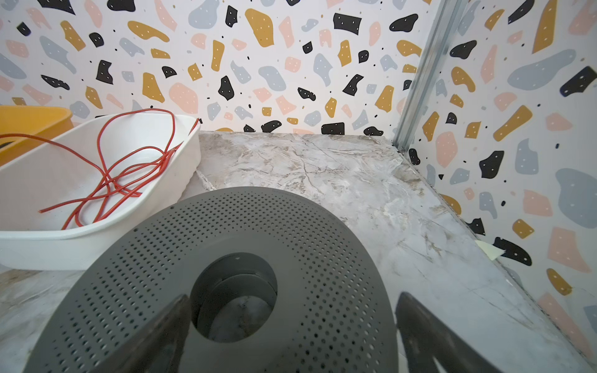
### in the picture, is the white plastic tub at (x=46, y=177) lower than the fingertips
No.

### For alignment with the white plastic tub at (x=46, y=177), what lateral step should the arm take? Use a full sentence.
With respect to the gripper tips, the lateral displacement of the white plastic tub at (x=46, y=177) is 28.9 centimetres to the left.

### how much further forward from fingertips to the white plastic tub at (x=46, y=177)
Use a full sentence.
Depth-wise, along the approach, the white plastic tub at (x=46, y=177) lies in front of the fingers by 16.7 centimetres.

